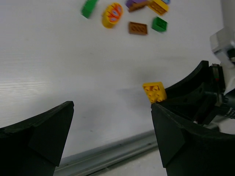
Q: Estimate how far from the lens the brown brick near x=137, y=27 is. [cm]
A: About 43 cm from the camera.
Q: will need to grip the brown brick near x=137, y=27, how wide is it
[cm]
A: My estimate is 4 cm.
